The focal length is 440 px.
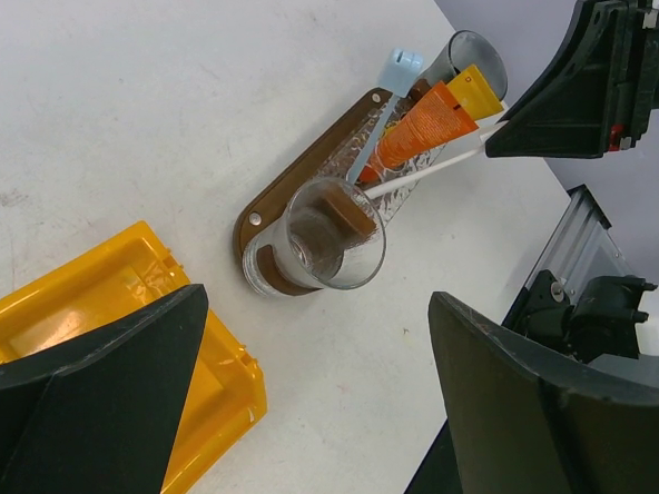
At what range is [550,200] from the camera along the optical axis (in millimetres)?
694

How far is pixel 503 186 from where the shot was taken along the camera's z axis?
2.099 ft

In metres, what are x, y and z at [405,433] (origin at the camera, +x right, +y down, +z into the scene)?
(0.081, 0.198, 0.461)

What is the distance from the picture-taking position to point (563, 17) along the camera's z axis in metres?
0.602

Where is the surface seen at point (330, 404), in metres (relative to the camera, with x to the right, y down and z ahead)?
(0.000, 0.153, 0.425)

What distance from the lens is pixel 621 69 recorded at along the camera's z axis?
28.0cm

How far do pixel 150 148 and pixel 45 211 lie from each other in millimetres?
102

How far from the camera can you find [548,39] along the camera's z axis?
63.1 centimetres

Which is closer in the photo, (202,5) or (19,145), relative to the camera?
(19,145)

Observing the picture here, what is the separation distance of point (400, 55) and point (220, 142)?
218 mm

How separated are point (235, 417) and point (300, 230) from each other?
156mm

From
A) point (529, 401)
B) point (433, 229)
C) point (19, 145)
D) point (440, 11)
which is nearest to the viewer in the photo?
point (529, 401)

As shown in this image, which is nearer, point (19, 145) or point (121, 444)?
point (121, 444)

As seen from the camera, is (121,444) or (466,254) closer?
(121,444)

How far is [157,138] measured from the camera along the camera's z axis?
399mm

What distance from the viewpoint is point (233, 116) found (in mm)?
443

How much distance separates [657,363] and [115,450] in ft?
2.873

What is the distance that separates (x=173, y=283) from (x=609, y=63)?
32.6 centimetres

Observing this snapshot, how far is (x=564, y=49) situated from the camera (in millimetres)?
315

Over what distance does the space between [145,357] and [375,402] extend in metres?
0.384

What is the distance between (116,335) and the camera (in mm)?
97

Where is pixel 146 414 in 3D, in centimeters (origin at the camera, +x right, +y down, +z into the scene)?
(-4.4, 4.0, 10.5)

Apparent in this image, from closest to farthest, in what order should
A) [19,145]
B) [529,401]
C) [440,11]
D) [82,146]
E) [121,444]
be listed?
1. [529,401]
2. [121,444]
3. [19,145]
4. [82,146]
5. [440,11]
